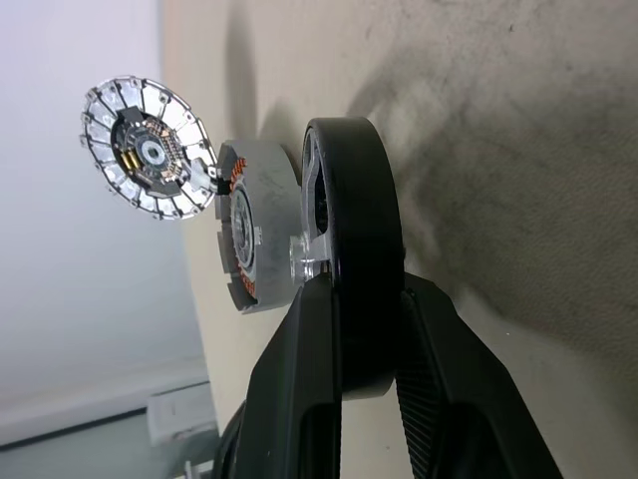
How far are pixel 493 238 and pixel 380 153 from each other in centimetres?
3.5

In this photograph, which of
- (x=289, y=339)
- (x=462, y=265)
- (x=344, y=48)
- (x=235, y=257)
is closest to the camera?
(x=289, y=339)

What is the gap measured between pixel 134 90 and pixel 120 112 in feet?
0.06

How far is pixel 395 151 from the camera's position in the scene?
0.12 m

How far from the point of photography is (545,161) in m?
0.08

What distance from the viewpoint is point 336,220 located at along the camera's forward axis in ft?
0.26

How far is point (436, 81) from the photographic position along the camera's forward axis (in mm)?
104

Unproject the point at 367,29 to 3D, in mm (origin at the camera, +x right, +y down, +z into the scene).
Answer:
(17, -70, 129)

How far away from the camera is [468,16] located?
0.300 ft

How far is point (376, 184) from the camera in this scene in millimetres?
83

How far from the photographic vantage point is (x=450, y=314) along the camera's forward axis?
0.07 meters

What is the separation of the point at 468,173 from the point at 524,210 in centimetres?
1.8

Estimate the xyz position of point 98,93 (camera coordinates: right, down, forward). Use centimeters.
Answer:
(-12.8, -8.6, 22.9)

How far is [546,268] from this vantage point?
8.3 cm

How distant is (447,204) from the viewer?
10.7cm

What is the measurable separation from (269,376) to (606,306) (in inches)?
2.50

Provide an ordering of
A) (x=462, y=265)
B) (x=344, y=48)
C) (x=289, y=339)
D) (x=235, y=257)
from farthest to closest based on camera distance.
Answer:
(x=235, y=257), (x=344, y=48), (x=462, y=265), (x=289, y=339)

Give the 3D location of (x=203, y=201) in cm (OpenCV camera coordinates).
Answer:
(-7.2, -2.5, 25.4)

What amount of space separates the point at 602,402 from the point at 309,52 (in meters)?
0.16

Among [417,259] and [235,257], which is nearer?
[417,259]

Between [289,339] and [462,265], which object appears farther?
[462,265]

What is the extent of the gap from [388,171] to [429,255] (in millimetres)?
42
